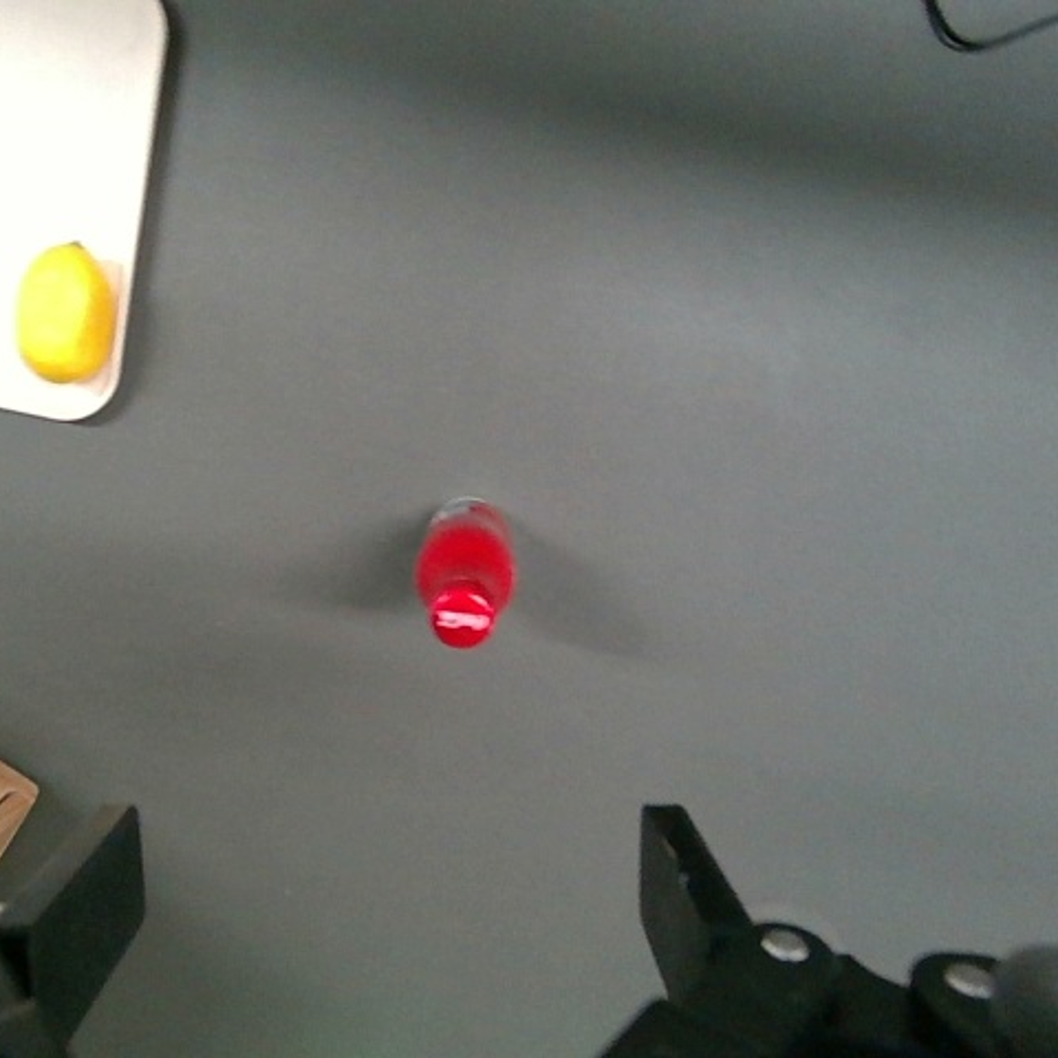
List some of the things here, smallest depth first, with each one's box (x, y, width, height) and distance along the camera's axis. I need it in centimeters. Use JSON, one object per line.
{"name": "red bottle", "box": [417, 498, 99, 150], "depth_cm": 40.6}
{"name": "yellow lemon", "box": [15, 242, 102, 142], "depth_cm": 49.1}

